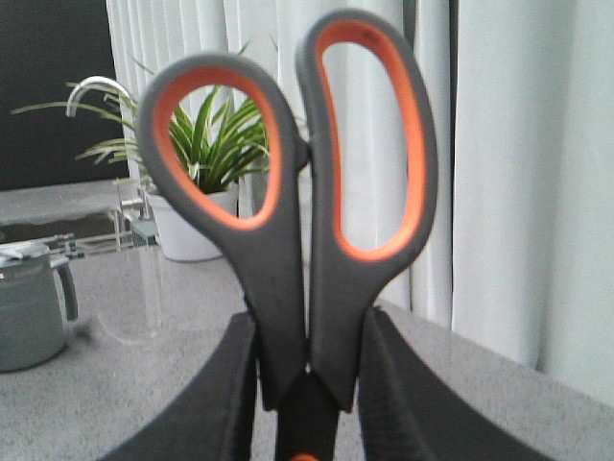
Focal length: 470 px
### How far does pixel x=434, y=97 lie from the point of view of this shot (millimetres)?
Approx. 559 mm.

### How far does pixel x=292, y=215 sit from pixel x=361, y=27 (millimetres)?
Approx. 52 mm.

### Give me the range from the camera to pixel x=361, y=27. Use millimetres.
Approx. 121 mm.

### Find the distance between pixel x=242, y=445 and the camera. Use millimetres.
Approx. 80 mm.

### How far is it from pixel x=434, y=97 over to pixel x=30, y=379 (millimetres)?
Approx. 552 mm.

